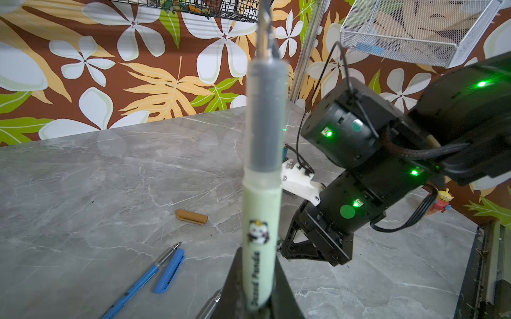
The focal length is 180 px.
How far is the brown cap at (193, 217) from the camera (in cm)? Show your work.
Physical size ≈ 5.8 cm
Edge pixels: (175, 213), (206, 221)
Size in pixels = sqrt((206 - 175)^2 + (221 - 213)^2) = 32 px
Distance from the camera = focal length * physical size / size in pixels = 180 * 5.8 / 32 = 32.6 cm
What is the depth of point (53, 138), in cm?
41.8
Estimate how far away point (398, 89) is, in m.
0.55
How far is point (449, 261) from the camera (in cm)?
36.0
